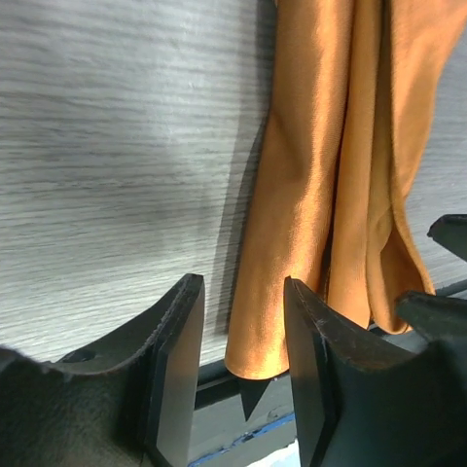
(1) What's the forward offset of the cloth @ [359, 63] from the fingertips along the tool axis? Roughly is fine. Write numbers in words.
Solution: Five centimetres.
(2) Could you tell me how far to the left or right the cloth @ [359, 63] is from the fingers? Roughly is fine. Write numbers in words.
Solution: Four centimetres right.
